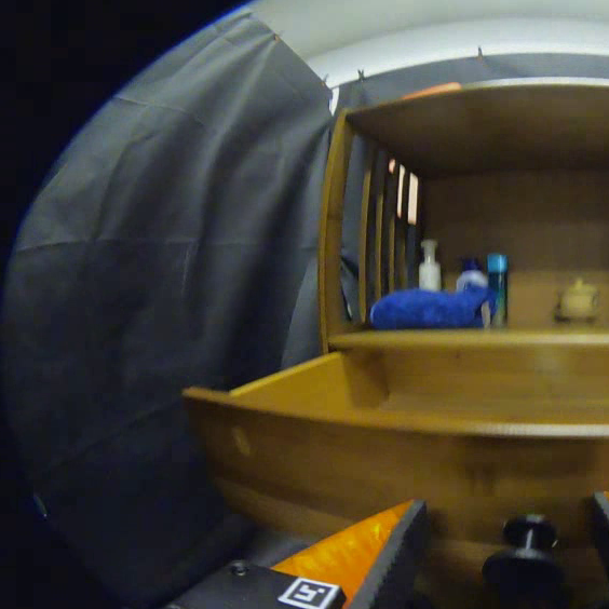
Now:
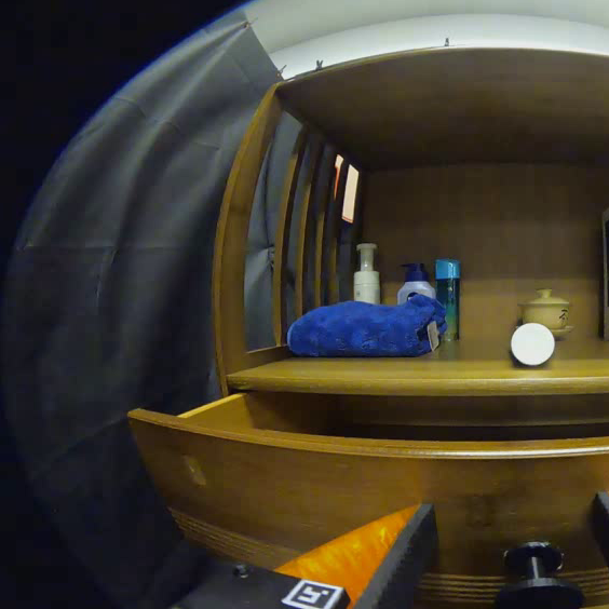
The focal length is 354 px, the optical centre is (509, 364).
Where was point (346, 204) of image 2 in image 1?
[409, 208]
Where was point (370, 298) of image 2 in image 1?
[433, 286]
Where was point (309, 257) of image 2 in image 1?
[384, 252]
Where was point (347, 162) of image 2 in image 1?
[408, 173]
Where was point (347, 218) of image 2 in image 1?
[411, 220]
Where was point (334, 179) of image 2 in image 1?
[398, 188]
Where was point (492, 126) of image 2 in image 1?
[529, 143]
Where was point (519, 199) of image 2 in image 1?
[557, 202]
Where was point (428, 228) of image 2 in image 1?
[479, 227]
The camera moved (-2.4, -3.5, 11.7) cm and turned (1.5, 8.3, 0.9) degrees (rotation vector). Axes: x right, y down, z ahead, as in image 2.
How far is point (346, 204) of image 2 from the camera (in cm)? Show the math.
Match in image 1: (409, 208)
Lens distortion: too large to triangulate
Depth: about 51.7 cm
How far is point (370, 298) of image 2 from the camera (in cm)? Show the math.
Match in image 1: (433, 286)
Lens distortion: too large to triangulate
Depth: about 57.2 cm
